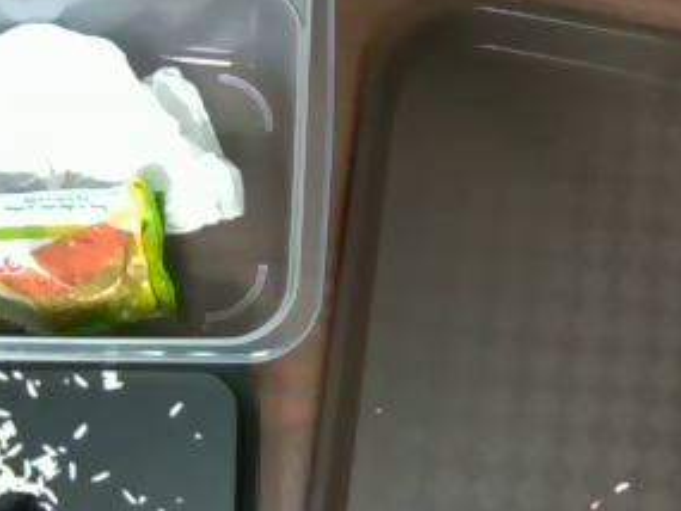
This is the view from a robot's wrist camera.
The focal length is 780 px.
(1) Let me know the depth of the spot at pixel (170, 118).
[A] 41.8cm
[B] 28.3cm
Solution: [B] 28.3cm
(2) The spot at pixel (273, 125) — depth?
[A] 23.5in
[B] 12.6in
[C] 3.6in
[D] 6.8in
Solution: [B] 12.6in
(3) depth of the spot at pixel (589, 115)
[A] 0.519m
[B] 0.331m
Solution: [B] 0.331m
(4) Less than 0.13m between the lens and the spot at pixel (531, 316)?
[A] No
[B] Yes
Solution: [A] No
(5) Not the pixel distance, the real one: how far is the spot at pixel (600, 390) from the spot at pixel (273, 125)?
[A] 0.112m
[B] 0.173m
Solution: [B] 0.173m
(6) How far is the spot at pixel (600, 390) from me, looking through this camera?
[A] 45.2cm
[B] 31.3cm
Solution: [B] 31.3cm
